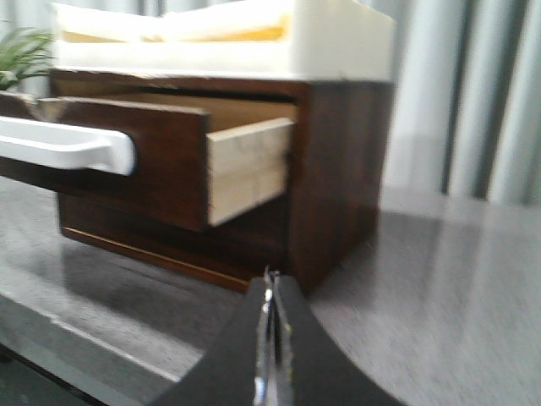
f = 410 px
Camera-to-pixel (401, 56) range (cm)? Roughly is fine. around 79 cm
Camera-to-pixel (259, 28) range (cm)? Roughly is fine. around 34 cm
Camera-to-pixel (284, 393) range (cm)? Roughly is fine. around 7 cm
Camera-to-pixel (423, 315) range (cm)? Roughly is fine. around 39 cm
Camera-to-pixel (107, 251) range (cm)? Roughly is fine. around 50 cm
Camera-to-pixel (34, 110) range (cm)? Roughly is fine. around 33 cm
